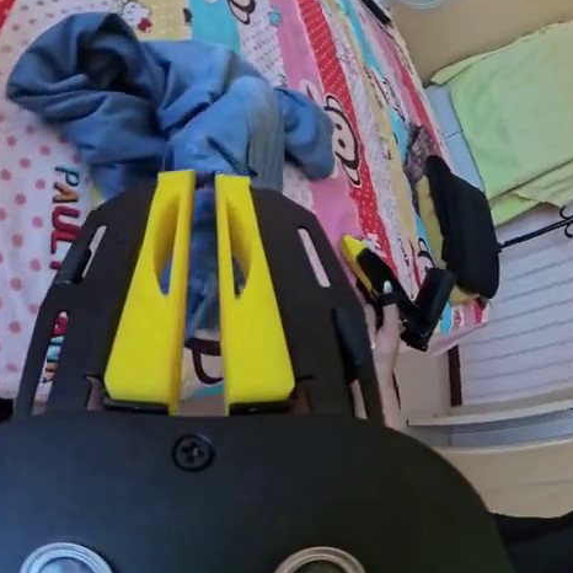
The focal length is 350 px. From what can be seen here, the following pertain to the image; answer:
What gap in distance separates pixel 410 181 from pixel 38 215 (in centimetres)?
79.8

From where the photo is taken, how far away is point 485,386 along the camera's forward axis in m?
2.161

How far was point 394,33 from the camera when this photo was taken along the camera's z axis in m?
1.198

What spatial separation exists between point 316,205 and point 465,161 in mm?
1757

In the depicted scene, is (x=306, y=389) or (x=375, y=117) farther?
(x=375, y=117)

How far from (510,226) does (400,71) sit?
138.4cm

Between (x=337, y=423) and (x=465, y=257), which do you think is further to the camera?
(x=465, y=257)

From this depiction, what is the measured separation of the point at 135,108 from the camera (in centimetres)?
20.4

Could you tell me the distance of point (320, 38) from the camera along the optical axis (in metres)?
0.627

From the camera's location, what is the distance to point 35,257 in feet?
0.617

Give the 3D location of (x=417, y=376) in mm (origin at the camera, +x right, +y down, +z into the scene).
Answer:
(741, 531, 1955)

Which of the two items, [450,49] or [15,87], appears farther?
[450,49]

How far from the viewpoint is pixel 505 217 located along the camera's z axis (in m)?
1.845

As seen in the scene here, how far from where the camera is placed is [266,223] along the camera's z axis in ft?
0.330

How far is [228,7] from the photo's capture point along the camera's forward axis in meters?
0.420

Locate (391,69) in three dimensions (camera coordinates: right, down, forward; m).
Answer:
(0.382, -0.676, 0.983)

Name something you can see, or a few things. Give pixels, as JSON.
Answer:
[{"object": "blue jeans", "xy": [155, 103]}]

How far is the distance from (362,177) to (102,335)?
1.950 feet
